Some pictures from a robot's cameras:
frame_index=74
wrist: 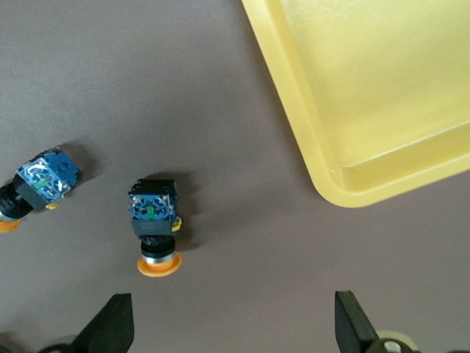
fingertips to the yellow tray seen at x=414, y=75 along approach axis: 4.4in
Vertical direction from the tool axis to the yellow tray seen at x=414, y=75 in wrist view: Up
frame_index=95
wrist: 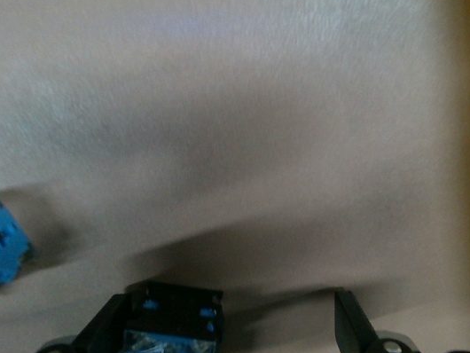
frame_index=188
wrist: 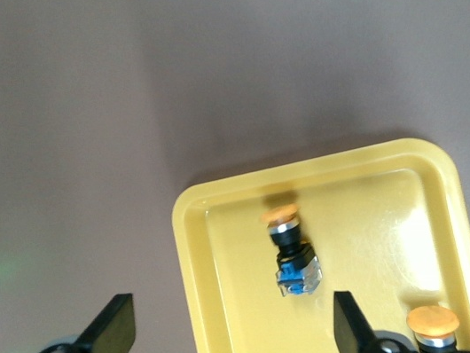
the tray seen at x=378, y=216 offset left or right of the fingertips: Right by 4.8in
